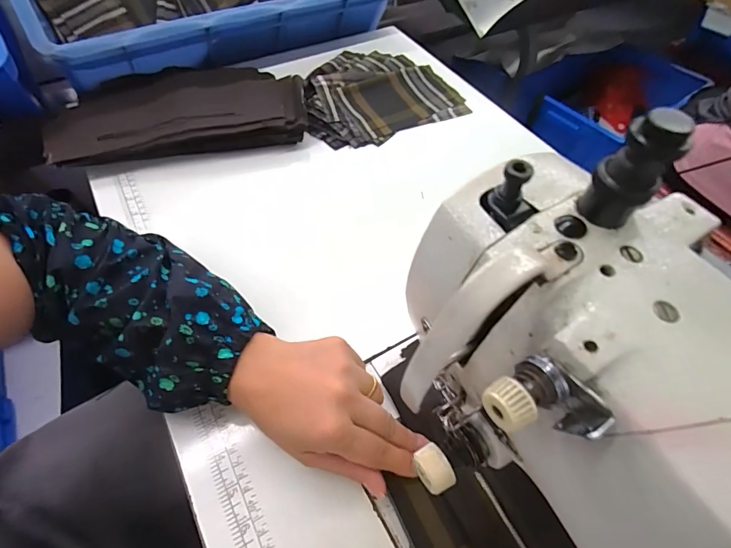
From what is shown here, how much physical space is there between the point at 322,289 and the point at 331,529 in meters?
0.332

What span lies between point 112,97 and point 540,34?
48.24 inches

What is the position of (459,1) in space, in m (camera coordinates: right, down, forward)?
(0.226, -0.655, 0.944)

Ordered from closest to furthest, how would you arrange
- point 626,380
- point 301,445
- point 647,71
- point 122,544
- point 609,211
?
point 626,380 < point 609,211 < point 301,445 < point 122,544 < point 647,71

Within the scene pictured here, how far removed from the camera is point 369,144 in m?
0.515

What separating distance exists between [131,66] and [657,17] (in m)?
1.707

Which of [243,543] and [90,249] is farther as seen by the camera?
[90,249]

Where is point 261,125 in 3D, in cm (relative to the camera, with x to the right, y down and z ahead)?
(-12.7, -18.2, 48.1)

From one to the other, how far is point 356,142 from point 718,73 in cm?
164.9

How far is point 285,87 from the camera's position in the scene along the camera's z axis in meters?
0.533

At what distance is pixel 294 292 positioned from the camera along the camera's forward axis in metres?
0.562

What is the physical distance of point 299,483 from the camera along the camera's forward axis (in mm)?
292

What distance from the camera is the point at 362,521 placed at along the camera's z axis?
27.9 cm

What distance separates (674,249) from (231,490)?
1.000 ft

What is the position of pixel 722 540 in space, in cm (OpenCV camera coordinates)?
(9.0, 6.7, 9.9)

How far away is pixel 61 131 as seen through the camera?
1.543 feet

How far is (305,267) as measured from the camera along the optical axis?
0.557 meters

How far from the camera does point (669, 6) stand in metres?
1.335

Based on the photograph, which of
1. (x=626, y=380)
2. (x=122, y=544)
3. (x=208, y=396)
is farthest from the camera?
(x=122, y=544)

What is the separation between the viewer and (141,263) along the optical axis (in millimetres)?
312

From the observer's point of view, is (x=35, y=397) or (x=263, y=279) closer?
(x=263, y=279)

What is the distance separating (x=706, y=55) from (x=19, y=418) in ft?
7.139

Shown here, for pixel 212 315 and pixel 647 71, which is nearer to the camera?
pixel 212 315
